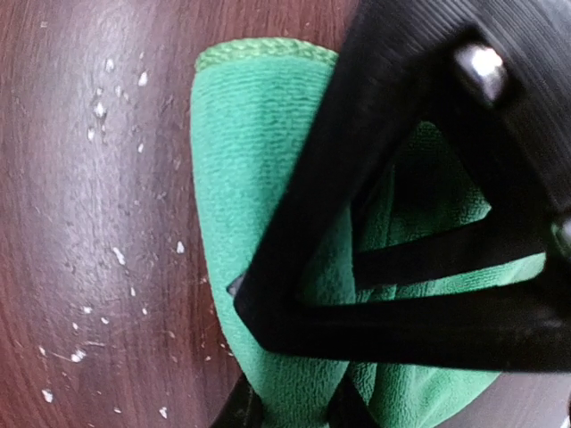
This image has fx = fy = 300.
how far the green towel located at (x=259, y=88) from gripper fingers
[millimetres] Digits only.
87

